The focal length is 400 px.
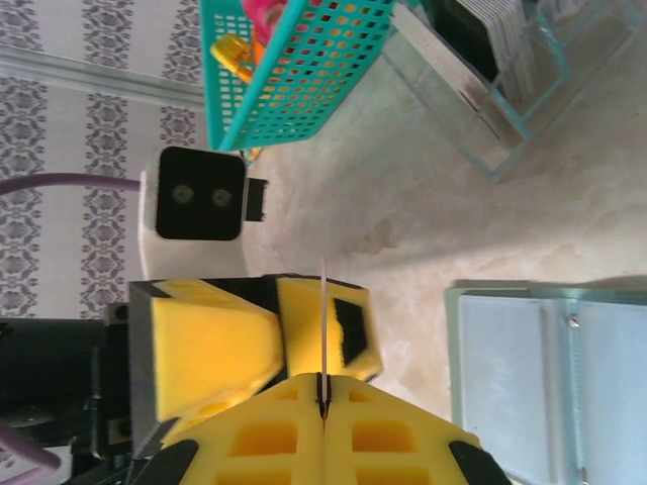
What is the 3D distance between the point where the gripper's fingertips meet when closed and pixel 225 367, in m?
0.030

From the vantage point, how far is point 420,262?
290mm

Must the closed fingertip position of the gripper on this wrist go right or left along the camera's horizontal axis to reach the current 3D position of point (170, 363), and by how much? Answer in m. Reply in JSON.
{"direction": "left", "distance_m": 0.042}

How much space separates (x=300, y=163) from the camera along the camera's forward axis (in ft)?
1.533

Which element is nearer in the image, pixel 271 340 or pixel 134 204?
pixel 271 340

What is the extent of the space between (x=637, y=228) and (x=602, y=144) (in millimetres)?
42

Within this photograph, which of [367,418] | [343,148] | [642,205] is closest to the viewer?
[367,418]

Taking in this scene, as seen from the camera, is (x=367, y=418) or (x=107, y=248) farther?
(x=107, y=248)

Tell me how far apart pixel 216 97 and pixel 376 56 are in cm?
19.2

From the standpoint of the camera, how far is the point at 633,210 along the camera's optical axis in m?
0.173

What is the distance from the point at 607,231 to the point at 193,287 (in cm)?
18.3

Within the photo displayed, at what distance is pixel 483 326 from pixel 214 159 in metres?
0.179

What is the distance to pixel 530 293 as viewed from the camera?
0.214 m

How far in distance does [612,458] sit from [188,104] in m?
0.892

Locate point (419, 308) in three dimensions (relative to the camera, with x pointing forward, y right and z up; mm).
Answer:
(290, 69, -45)

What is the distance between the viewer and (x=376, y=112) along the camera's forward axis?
0.339 m

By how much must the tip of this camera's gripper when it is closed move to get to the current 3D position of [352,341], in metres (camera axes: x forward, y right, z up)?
(0.040, 0.009, 0.004)

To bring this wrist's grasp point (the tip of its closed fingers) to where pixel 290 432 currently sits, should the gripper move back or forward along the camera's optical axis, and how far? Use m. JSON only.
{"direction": "back", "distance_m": 0.024}

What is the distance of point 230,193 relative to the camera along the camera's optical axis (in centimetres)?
18.8

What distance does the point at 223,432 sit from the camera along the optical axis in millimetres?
66

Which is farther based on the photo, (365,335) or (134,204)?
(134,204)

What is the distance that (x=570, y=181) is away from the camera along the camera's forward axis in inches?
7.73

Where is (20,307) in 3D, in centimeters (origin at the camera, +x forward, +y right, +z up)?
(66.4, -51.2, -10.3)

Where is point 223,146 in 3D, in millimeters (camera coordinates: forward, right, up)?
(367, -92, 93)

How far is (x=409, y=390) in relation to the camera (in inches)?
11.64

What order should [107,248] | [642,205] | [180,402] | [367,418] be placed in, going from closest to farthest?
[367,418] → [180,402] → [642,205] → [107,248]

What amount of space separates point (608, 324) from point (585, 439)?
5.5 centimetres
